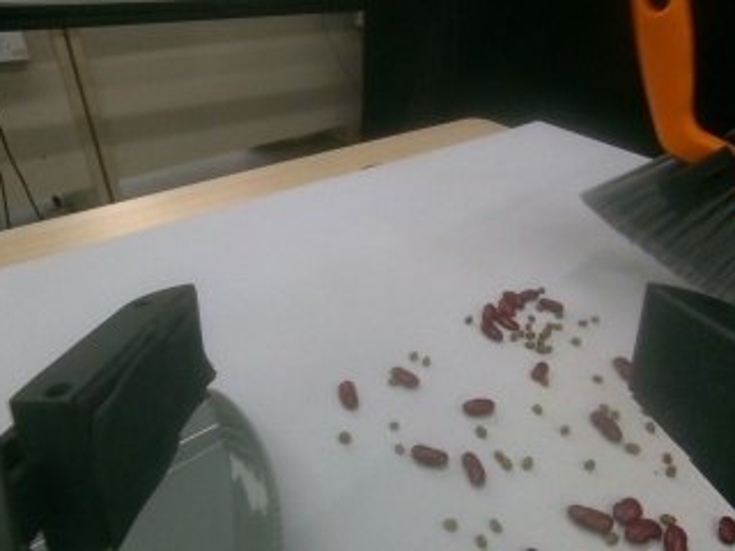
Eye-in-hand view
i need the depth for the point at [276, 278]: around 33.8 cm
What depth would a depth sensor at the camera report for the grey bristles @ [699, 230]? around 30.1 cm
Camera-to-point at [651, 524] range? around 20.4 cm
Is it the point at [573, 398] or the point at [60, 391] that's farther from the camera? the point at [573, 398]
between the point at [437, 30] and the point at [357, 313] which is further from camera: the point at [437, 30]
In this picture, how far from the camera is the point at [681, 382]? around 8.1 cm
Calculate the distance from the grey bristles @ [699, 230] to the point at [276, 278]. around 26.8 cm
